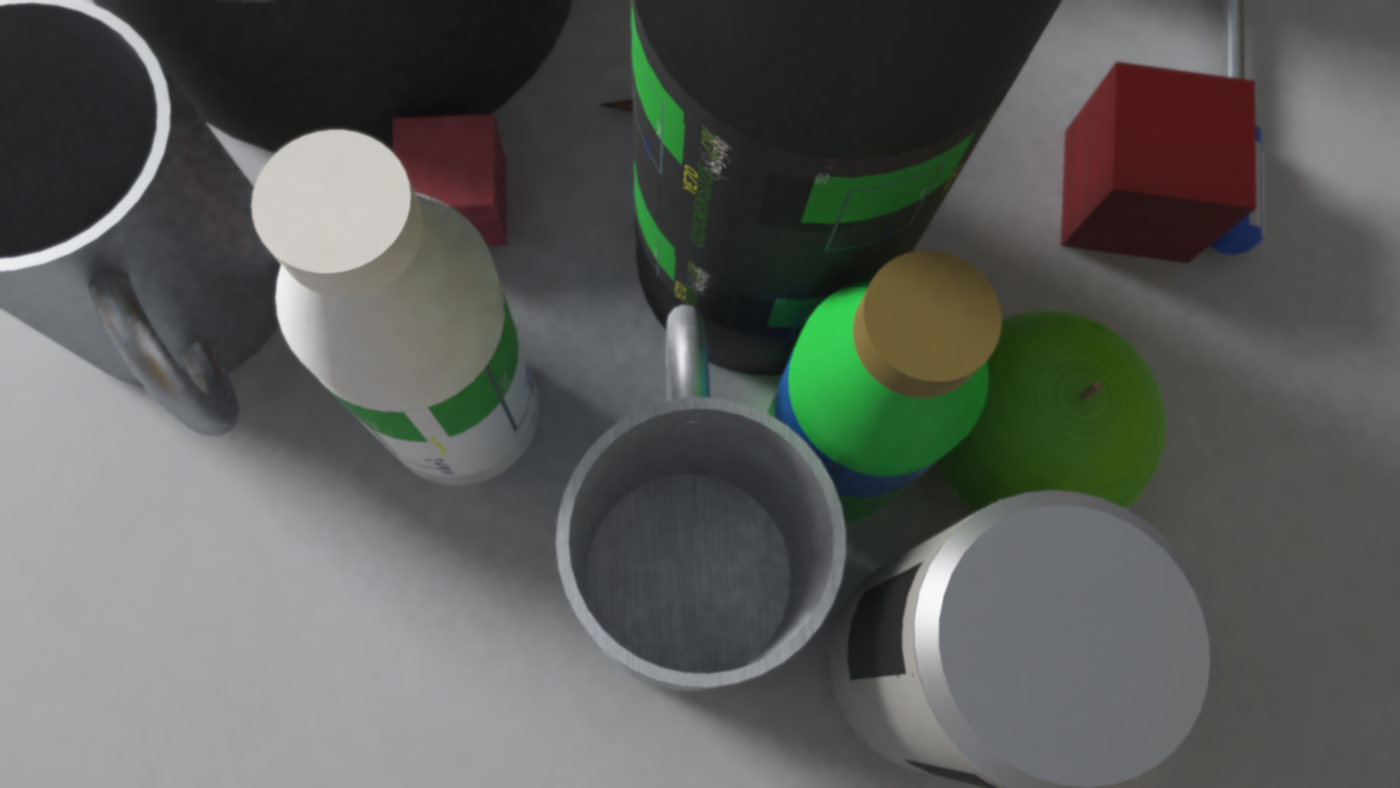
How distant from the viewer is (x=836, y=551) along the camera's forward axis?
0.891ft

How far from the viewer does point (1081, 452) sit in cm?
30.9

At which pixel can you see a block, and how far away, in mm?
[1159, 163], 352 mm

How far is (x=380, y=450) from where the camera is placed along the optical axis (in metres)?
0.361

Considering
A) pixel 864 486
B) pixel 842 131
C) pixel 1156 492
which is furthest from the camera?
pixel 1156 492

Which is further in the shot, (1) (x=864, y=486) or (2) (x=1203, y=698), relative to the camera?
(1) (x=864, y=486)

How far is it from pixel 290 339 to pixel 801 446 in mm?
124

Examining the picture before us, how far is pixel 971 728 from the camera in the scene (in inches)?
9.00

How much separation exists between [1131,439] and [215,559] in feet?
0.912

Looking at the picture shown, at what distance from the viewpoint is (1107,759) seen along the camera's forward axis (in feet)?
0.749

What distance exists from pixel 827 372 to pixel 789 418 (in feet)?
0.111

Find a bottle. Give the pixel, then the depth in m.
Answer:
(891, 375), 0.241 m

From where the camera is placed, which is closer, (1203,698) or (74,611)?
(1203,698)

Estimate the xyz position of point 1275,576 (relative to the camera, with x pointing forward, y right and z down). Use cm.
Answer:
(36.5, 18.8, 6.0)

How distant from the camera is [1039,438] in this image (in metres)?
0.310

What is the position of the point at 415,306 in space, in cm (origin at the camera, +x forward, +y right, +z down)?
(23.7, -6.0, -1.9)

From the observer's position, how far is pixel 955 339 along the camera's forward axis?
23.9 cm

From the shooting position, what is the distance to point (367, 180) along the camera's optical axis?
0.707 ft

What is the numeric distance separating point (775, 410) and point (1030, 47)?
133mm
